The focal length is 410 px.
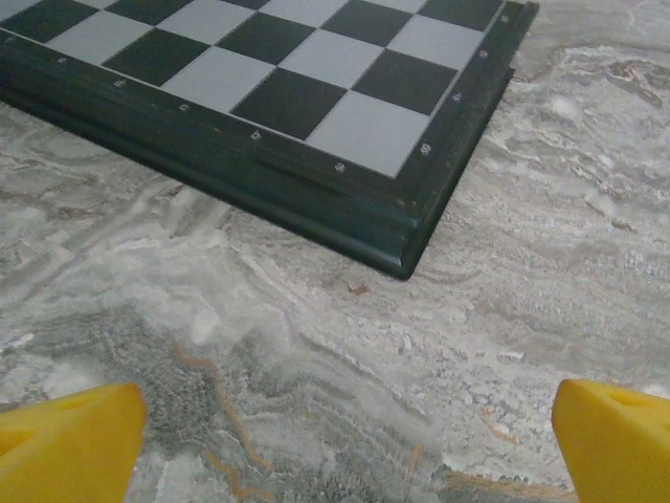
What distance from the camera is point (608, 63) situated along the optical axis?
274 mm

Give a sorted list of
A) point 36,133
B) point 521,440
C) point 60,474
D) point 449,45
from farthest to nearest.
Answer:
1. point 36,133
2. point 449,45
3. point 521,440
4. point 60,474

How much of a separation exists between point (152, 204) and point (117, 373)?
0.085 metres

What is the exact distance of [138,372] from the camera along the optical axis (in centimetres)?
15.8

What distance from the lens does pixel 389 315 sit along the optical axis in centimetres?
17.1

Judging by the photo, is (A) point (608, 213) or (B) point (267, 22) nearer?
(A) point (608, 213)

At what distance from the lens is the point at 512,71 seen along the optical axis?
0.265 meters

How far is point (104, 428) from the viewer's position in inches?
3.15

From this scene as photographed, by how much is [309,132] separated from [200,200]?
0.069 m

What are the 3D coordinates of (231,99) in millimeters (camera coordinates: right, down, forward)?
(-50, -70, 187)

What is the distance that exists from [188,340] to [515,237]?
153mm

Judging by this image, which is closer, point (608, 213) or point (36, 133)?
point (608, 213)

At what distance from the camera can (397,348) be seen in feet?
0.536

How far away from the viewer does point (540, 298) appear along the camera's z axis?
0.176 meters

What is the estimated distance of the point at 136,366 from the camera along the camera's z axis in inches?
6.28

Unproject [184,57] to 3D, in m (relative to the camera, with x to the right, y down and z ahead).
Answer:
(-0.079, -0.099, 0.206)

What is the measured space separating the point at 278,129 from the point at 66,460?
140mm

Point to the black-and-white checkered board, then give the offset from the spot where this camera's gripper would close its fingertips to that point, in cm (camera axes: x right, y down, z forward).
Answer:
(293, 73), offset (-2.4, -12.1, 10.5)
